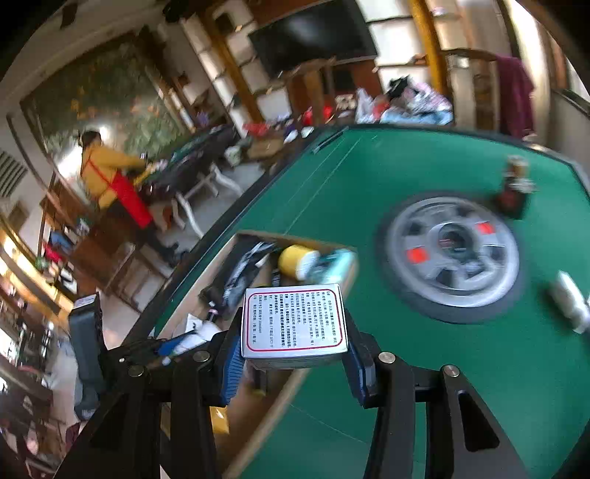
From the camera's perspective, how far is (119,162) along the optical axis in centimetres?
123.4

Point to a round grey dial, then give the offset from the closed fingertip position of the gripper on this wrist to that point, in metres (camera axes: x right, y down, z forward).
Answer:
(454, 254), offset (0.200, -0.037, 0.099)

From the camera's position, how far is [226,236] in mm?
428

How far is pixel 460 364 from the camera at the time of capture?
154mm

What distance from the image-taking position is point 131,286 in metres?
1.758

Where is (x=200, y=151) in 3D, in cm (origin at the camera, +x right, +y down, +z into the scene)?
(-68.7, -77.6, 148.4)

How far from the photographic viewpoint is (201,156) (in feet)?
4.938

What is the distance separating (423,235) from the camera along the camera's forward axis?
0.264 metres

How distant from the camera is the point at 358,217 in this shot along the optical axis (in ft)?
1.096

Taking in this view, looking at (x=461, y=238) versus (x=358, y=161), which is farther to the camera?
(x=358, y=161)

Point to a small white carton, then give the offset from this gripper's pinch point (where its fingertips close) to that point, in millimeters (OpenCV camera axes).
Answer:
(293, 326), offset (0, -5, -32)

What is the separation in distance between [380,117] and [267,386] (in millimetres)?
1893

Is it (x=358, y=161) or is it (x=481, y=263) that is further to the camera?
(x=358, y=161)

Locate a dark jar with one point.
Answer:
[514, 192]

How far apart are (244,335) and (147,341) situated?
20.9 cm

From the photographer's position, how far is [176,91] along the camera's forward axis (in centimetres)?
231.3

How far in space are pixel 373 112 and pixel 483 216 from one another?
1.725 m

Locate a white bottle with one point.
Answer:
(570, 300)

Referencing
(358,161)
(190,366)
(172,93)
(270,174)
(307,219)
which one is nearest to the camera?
(190,366)

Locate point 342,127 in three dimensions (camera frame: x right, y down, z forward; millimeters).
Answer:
(157, -395, 609)

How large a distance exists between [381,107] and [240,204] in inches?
69.43
